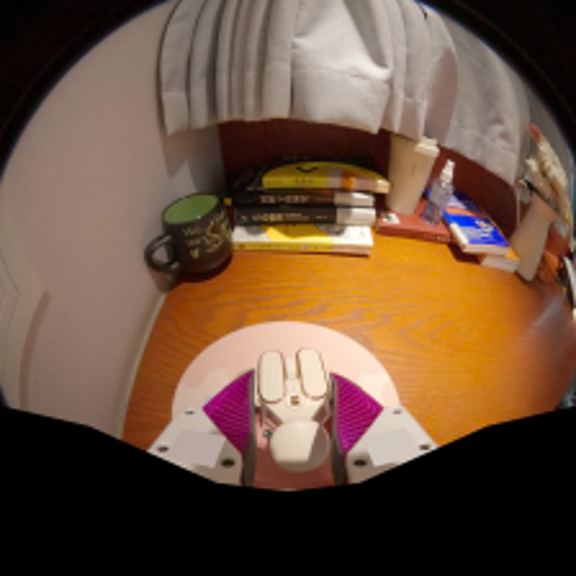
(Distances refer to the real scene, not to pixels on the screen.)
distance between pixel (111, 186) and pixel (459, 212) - 57.5 centimeters.
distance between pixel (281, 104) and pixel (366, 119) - 9.1 centimeters.
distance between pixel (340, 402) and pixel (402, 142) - 37.1 centimeters.
